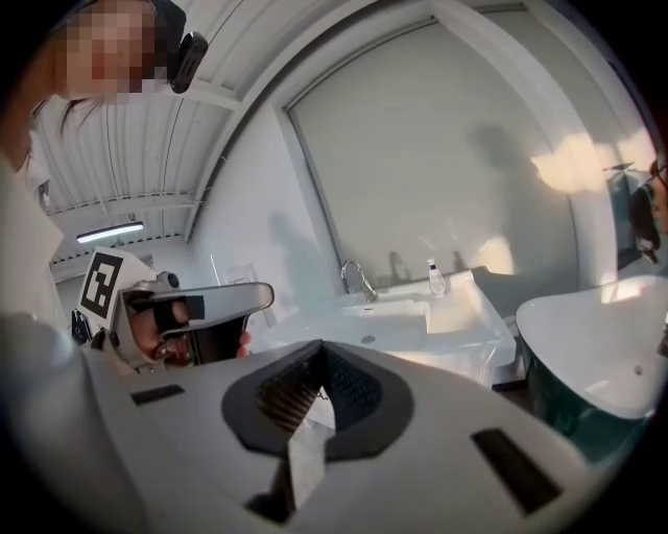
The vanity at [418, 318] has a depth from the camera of 56.8 centimetres.
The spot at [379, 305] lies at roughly 72.2 centimetres from the camera.
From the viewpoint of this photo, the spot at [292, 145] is 100.9 centimetres away.
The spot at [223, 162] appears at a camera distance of 152.8 centimetres.
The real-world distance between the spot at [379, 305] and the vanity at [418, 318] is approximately 19.5 centimetres.
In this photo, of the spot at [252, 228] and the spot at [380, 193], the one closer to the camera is the spot at [380, 193].
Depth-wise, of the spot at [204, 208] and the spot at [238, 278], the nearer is the spot at [238, 278].
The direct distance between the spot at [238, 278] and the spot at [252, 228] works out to 51.9 centimetres.
